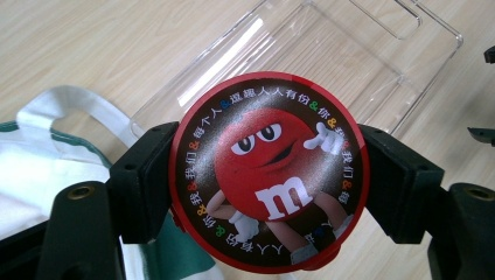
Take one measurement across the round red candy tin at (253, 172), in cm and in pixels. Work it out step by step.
Real size ≈ 6.7 cm
Edges: (169, 172), (368, 172)
Size in the image = 368 - 169 = 199 px
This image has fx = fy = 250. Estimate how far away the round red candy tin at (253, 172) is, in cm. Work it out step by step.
Depth = focal length * real size / size in the image = 250 * 6.7 / 199 = 8.4 cm
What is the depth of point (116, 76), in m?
0.282
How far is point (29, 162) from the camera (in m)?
0.215
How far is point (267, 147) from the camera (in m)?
0.085
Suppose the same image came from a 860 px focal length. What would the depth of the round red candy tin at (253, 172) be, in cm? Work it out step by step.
Depth = focal length * real size / size in the image = 860 * 6.7 / 199 = 29.0 cm
